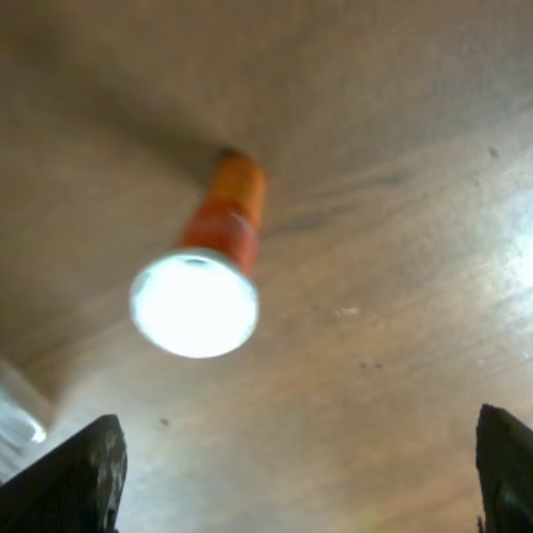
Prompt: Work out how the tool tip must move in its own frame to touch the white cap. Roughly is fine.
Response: left 2 cm, then up 0 cm, then forward 5 cm

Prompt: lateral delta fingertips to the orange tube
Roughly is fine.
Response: left 2 cm

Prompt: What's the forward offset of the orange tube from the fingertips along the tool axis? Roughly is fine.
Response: 10 cm

